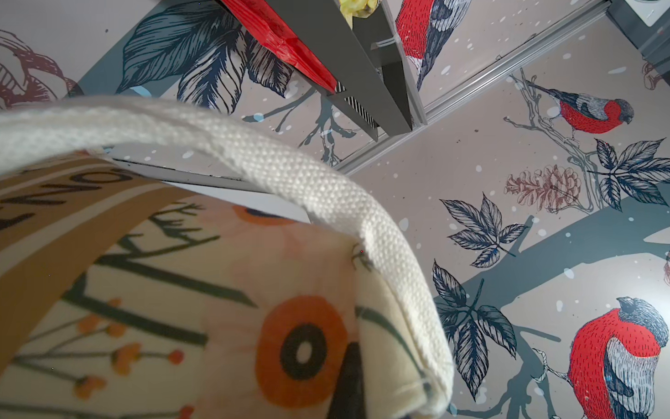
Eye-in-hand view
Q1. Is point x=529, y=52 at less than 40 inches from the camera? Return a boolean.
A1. true

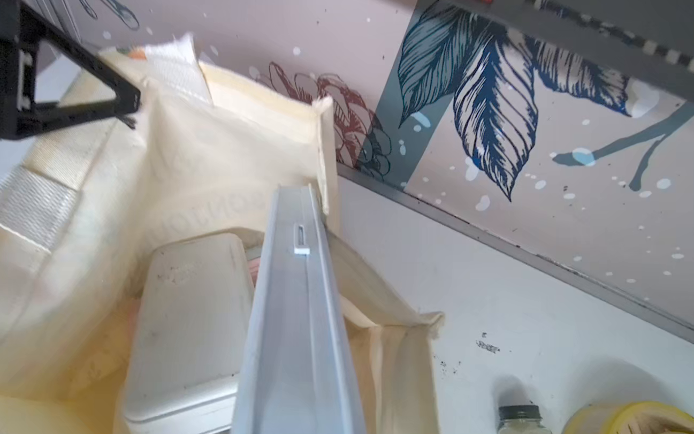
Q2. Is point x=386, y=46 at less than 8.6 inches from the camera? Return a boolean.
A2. false

